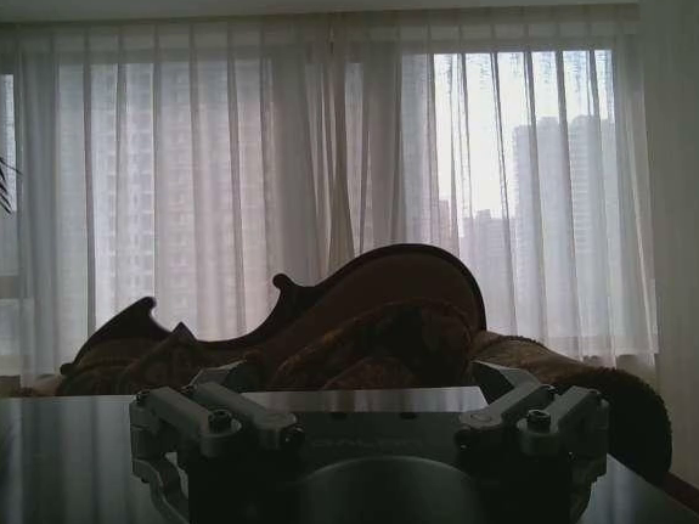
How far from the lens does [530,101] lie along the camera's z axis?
2.56m

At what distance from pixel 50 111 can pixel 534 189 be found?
262.0 centimetres

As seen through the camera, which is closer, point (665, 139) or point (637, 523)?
point (637, 523)

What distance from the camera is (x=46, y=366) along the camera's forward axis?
8.049ft

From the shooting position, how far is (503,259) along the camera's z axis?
2.52 metres

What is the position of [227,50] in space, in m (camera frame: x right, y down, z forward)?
(-0.653, -1.137, 2.517)

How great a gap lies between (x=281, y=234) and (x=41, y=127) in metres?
1.42

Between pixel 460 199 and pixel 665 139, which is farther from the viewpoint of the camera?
pixel 460 199

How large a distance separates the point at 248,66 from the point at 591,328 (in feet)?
7.50

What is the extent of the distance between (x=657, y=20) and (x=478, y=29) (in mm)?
878

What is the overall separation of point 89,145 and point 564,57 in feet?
8.52

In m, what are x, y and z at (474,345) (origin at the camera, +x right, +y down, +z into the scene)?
(0.423, 0.284, 1.619)

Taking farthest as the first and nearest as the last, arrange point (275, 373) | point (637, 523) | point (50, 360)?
point (50, 360) > point (275, 373) > point (637, 523)

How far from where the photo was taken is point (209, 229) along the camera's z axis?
2.49 meters

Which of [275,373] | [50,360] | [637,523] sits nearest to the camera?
[637,523]

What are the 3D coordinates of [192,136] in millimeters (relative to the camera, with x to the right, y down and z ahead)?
(-836, -668, 2500)

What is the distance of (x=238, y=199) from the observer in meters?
2.49

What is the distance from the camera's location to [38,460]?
1.390 feet

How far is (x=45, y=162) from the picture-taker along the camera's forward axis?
248.2 centimetres

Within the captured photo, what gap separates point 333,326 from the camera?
1.80 meters

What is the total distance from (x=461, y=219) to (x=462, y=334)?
1041 millimetres

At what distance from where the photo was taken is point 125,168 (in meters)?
2.49

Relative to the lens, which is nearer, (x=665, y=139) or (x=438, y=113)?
(x=665, y=139)
